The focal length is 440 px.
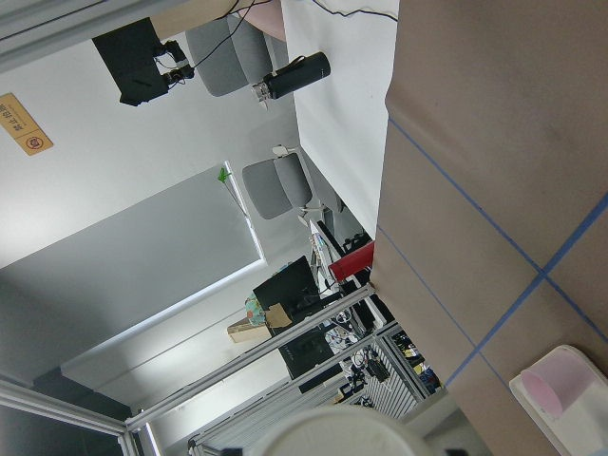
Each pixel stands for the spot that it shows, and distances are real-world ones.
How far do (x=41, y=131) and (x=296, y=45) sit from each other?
191.1 cm

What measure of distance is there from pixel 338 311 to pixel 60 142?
2.14 metres

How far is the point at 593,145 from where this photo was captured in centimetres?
47.9

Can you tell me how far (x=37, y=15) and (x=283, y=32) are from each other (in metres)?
1.17

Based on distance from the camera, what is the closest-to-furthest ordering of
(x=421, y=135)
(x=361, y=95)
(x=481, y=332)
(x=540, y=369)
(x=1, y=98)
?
(x=540, y=369) → (x=421, y=135) → (x=481, y=332) → (x=361, y=95) → (x=1, y=98)

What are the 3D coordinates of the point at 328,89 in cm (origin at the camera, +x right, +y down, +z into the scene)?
(7.0, -41.4, 132.9)

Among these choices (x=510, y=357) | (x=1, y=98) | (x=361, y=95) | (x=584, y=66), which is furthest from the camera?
(x=1, y=98)

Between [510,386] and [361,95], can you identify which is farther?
[361,95]

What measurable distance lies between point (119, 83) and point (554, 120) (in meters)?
1.07

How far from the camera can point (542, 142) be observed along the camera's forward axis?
540mm

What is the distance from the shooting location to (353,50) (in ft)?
3.54

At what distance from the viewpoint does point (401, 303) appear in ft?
4.37

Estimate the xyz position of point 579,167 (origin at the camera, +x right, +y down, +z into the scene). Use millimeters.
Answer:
(318, -68, 508)

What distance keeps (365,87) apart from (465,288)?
55.0 cm

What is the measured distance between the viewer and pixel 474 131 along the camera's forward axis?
64.6cm

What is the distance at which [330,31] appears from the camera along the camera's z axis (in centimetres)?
114.5

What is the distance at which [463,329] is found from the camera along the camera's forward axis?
102.1 cm

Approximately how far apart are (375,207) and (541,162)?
2.877 ft

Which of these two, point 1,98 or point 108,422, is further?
point 1,98

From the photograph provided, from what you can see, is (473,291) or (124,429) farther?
(124,429)

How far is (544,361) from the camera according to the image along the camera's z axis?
26.67 inches

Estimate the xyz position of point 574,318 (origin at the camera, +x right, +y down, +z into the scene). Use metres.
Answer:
(0.396, 0.136, 0.644)

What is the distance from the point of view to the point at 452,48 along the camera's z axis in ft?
1.99
